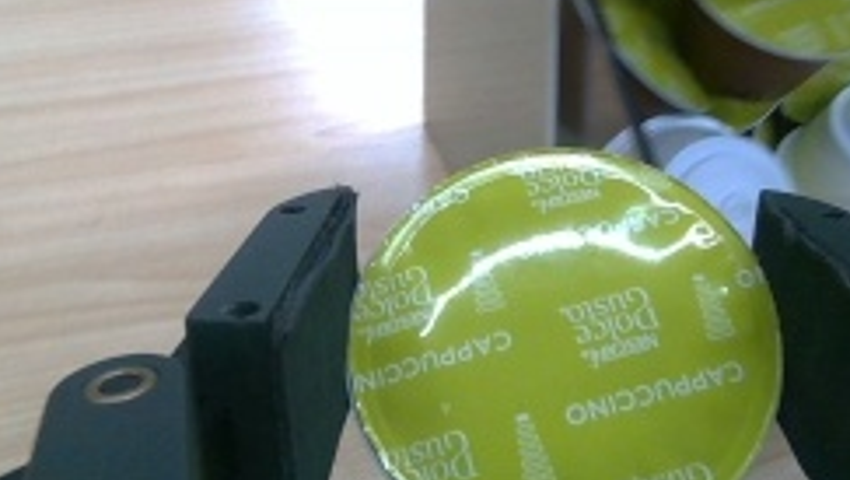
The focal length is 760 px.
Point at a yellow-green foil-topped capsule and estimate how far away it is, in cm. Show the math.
Pixel: (564, 338)
Edge pixels: (351, 357), (778, 357)
Span in pixels = 778 - 351 = 427 px
Real span: about 4.8 cm
Depth = focal length * real span / span in pixels = 760 * 4.8 / 427 = 8.5 cm
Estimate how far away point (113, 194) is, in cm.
26.5
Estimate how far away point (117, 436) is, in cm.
6.4
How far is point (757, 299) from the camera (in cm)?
8.6
